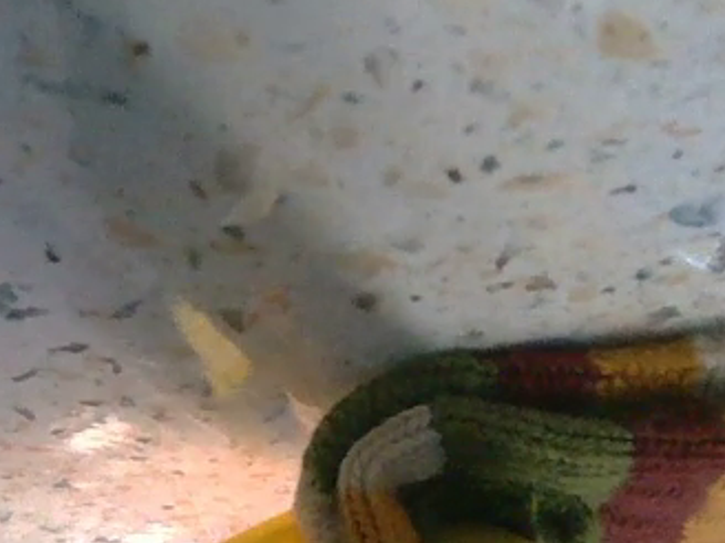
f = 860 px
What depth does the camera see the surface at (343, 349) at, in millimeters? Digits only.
77

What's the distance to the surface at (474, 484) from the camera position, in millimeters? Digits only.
86

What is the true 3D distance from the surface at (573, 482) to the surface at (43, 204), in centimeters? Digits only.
5.7

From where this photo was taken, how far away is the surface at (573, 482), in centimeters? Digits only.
8.6

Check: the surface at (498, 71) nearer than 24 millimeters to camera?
no

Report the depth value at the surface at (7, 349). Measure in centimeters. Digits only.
7.2

